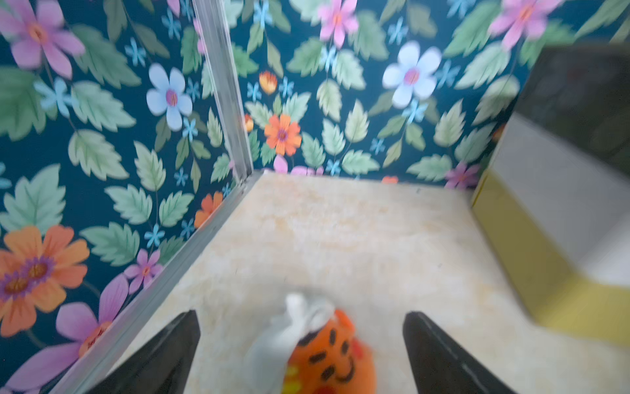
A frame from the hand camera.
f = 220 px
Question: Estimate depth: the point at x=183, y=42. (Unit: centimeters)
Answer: 36.2 cm.

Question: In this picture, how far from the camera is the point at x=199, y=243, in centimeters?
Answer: 37.3 cm.

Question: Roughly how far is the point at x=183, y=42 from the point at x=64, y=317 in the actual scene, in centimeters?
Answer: 39.2 cm.

